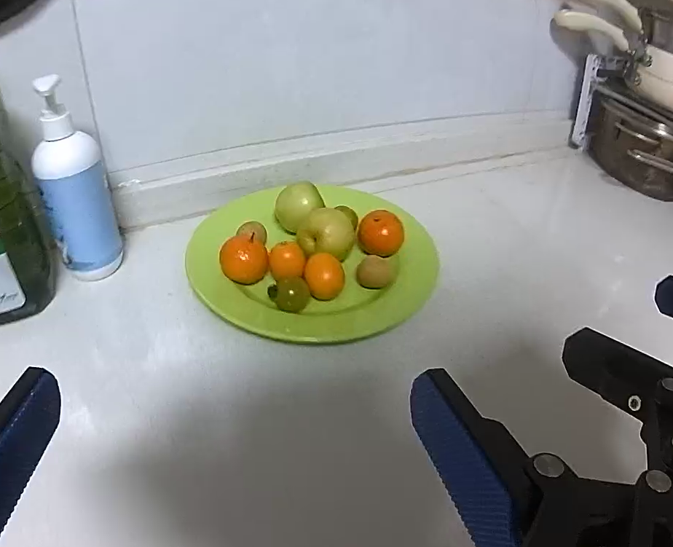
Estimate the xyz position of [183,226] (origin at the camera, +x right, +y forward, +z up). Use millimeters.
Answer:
(-157, 441, 49)

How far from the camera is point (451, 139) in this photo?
1.839ft

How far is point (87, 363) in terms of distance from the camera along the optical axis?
29.1 cm

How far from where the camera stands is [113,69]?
13.43 inches

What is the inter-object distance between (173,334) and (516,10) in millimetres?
583

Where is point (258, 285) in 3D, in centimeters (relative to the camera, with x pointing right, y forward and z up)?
(-6.4, 36.8, -1.0)

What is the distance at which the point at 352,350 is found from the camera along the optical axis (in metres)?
0.328

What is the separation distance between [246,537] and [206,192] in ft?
1.128

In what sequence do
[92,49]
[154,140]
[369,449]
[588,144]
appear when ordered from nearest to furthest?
[369,449], [92,49], [154,140], [588,144]

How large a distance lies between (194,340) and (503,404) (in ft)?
0.761

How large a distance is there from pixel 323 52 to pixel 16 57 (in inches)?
12.05

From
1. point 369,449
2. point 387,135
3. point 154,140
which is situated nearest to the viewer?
point 369,449

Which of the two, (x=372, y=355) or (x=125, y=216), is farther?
(x=125, y=216)

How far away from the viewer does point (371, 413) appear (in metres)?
0.285

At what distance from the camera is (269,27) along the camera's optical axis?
387mm

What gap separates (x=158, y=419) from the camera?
0.868 feet

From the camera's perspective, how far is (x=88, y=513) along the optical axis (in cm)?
20.4

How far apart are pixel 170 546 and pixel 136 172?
35.3 centimetres

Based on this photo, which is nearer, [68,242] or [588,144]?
[68,242]

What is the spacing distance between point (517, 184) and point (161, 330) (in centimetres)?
47.4

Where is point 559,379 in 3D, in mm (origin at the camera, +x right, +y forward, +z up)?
(177, 311, -82)

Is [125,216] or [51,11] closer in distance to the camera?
[51,11]

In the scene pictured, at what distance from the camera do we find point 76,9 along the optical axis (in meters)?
0.291
